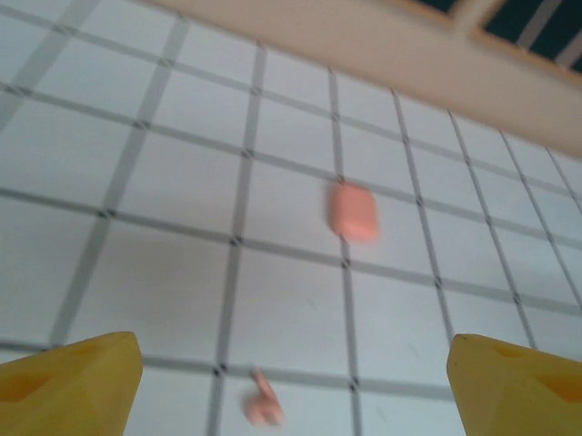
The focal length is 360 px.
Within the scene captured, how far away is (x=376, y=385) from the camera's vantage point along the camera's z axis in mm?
269

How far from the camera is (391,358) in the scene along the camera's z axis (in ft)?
0.940

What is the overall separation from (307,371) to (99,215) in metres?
0.191

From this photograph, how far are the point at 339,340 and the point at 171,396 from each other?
12.7 centimetres

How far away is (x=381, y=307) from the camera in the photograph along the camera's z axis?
1.014 feet

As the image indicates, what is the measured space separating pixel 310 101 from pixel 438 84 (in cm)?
21.4

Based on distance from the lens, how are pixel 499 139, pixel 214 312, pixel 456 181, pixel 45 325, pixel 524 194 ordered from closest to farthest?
pixel 45 325
pixel 214 312
pixel 456 181
pixel 524 194
pixel 499 139

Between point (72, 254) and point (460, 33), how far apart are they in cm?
50.2

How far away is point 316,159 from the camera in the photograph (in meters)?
0.384

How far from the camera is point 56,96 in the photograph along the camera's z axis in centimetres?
31.1

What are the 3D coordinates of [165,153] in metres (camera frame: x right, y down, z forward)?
(-0.110, -0.060, 0.318)

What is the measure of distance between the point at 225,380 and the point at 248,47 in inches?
15.38

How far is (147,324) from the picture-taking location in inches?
9.35

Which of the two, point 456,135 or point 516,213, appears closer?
point 516,213

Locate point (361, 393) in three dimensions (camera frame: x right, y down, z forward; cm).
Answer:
(5.3, 12.7, 26.2)

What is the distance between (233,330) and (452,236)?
26.5 centimetres

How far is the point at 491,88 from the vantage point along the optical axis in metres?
0.523

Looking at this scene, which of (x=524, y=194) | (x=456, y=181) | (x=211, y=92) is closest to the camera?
(x=211, y=92)

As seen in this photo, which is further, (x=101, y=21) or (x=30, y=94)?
(x=101, y=21)

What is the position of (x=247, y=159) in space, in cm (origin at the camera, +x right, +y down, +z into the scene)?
(-4.0, -5.9, 34.9)

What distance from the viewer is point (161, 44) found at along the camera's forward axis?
39.7 cm

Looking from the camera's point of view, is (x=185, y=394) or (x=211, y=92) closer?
(x=185, y=394)

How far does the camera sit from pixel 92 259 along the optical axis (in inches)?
9.75
